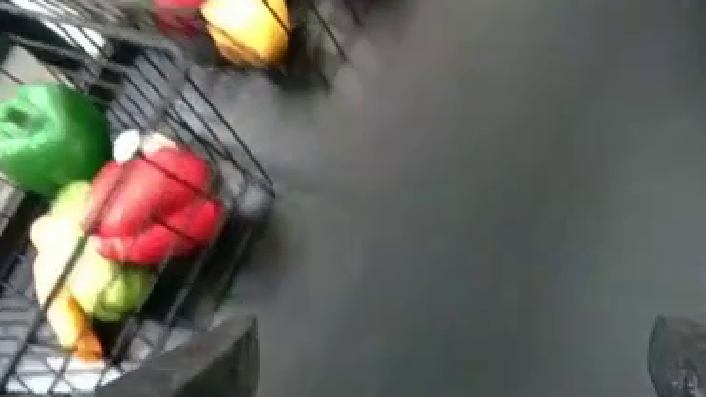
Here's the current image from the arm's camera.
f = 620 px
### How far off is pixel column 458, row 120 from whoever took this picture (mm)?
372 mm

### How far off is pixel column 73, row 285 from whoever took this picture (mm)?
407 mm

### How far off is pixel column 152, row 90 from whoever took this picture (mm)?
539 mm

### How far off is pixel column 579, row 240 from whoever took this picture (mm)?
303 mm

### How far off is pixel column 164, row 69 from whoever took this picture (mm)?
541 mm

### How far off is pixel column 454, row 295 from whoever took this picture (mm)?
325 mm

